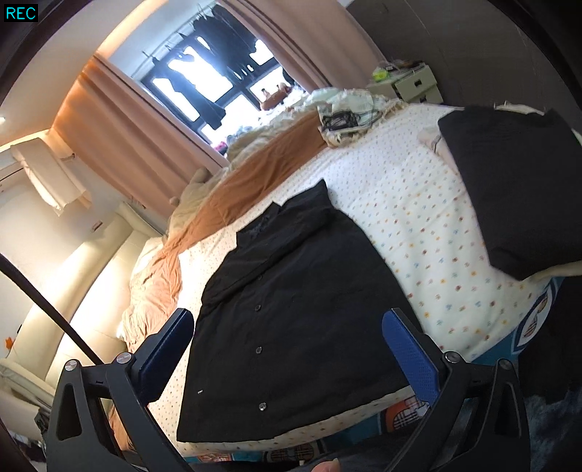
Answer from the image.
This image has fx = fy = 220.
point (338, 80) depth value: 1.42 metres.
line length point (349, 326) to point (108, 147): 2.37 metres.
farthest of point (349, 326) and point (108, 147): Point (108, 147).
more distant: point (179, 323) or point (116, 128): Point (116, 128).
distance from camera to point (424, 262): 0.35 metres.
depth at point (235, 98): 2.19 metres.
